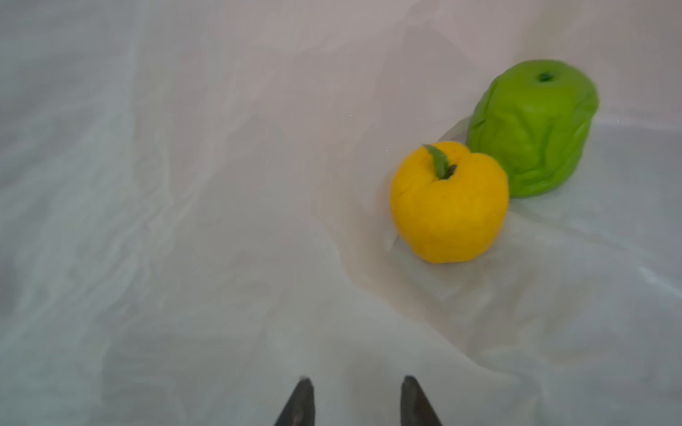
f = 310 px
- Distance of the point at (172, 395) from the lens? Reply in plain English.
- The estimated depth of the point at (172, 395) from the camera is 7.2 inches.
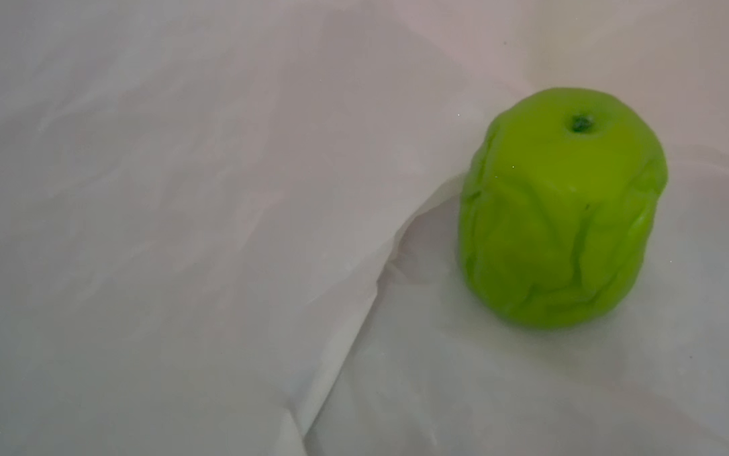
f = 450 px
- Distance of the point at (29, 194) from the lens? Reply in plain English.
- The estimated depth of the point at (29, 194) from the camera is 11.1 inches.
